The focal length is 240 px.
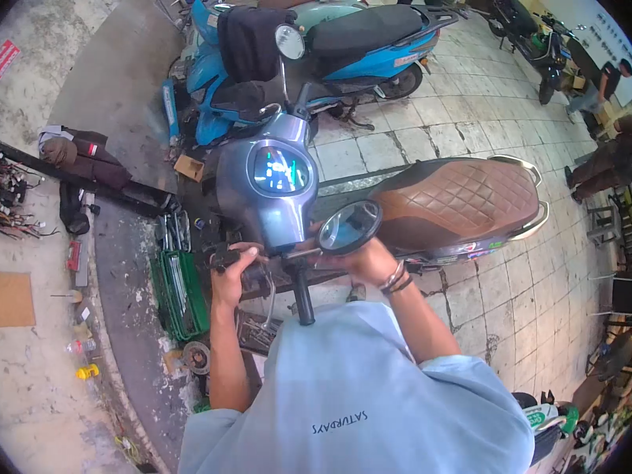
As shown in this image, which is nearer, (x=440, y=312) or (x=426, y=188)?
(x=426, y=188)

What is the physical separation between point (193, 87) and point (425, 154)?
62.91 inches

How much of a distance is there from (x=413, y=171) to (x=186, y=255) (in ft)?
4.447

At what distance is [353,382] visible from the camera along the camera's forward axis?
279 millimetres

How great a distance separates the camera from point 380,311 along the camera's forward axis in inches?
21.29

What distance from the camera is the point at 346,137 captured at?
1.650 metres

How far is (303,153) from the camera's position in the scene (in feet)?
1.809

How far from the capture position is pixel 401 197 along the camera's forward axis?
2.656 ft

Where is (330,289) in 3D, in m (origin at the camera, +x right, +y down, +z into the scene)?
(0.092, 0.326, 1.489)

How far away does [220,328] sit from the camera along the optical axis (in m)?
0.393

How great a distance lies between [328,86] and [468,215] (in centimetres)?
102.4

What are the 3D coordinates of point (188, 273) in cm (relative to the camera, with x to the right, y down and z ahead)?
(-81.0, 23.4, 138.3)

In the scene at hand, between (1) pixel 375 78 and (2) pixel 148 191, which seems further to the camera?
(2) pixel 148 191

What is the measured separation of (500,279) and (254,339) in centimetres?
183.5

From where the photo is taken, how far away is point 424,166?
2.840 feet

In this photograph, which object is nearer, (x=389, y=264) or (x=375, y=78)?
(x=389, y=264)

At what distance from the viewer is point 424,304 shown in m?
0.381

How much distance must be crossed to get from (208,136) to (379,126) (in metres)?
1.221

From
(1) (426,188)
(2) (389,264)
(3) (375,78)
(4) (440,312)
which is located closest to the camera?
(2) (389,264)

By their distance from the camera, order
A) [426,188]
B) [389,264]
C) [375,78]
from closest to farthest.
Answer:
[389,264], [426,188], [375,78]

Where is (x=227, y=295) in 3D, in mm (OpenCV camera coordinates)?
(-154, 103, 396)

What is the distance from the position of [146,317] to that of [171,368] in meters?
0.395

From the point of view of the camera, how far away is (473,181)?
0.732 m
